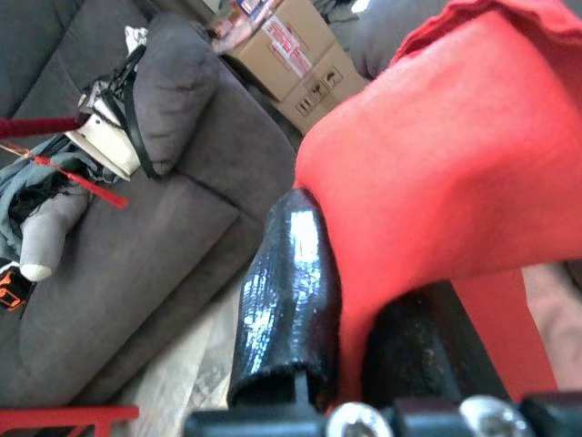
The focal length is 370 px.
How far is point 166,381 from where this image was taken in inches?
45.34

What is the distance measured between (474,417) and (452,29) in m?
0.06

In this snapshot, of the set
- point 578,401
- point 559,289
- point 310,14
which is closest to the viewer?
point 578,401

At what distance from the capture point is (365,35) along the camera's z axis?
326mm

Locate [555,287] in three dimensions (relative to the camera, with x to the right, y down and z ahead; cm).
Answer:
(26.0, 7.5, 35.8)

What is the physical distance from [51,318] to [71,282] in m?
0.11

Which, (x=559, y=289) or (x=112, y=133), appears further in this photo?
(x=112, y=133)

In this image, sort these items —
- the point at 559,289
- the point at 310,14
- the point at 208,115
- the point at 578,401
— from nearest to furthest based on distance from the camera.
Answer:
the point at 578,401 → the point at 559,289 → the point at 208,115 → the point at 310,14

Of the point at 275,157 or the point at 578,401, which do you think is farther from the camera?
the point at 275,157

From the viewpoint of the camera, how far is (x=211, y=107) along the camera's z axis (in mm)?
762

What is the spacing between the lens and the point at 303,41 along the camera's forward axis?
944mm

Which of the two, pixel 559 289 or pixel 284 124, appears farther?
pixel 284 124

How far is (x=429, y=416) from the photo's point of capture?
0.05m

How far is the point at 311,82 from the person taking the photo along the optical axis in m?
1.00

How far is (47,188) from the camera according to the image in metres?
0.93

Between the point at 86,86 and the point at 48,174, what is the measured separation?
0.31 m

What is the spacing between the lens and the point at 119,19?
104.8 cm

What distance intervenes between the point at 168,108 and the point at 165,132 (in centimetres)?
4.8

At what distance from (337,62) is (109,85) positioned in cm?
59.3

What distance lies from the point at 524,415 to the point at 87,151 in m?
0.98

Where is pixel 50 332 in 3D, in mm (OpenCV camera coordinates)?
(-605, 308, 922)

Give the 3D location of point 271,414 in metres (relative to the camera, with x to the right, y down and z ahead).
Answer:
(-0.003, 0.028, 0.050)

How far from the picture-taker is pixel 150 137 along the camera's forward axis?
2.395 feet
